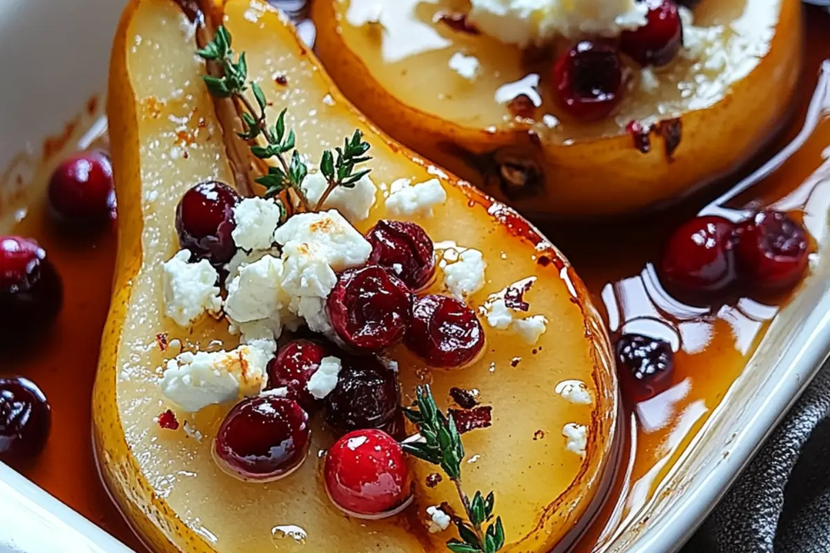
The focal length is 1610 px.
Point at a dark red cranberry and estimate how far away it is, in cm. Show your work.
Location: (263, 437)
Edge pixels: (216, 457), (308, 419)
Size in the image = √((308 - 216)² + (457 - 419)²) = 100 px
Actual size ≈ 1.4 cm
Depth = focal length · actual size / size in the image = 1610 · 1.4 / 100 = 22.5 cm
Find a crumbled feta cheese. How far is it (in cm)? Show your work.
Location: (213, 377)
Edge pixels: (161, 388), (265, 366)
Size in the image = √((265 - 161)² + (388 - 366)²) = 106 px
Actual size ≈ 1.5 cm
Depth = focal length · actual size / size in the image = 1610 · 1.5 / 106 = 22.8 cm
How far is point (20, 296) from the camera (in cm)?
27.6
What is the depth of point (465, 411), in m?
0.243
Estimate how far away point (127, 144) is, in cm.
26.8
